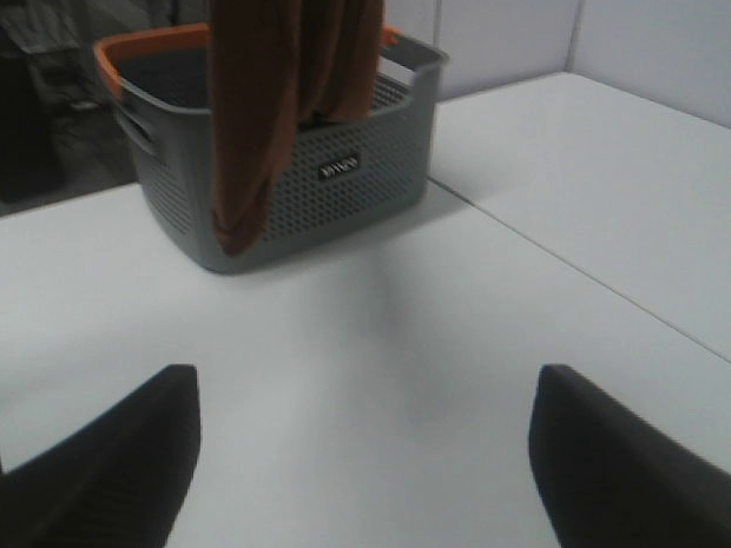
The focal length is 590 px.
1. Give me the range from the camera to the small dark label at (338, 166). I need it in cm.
59.5cm.
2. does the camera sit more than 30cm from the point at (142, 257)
Yep.
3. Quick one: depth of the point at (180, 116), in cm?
48.1cm.
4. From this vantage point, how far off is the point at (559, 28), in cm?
107.5cm.
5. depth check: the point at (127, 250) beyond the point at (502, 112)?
Nope.
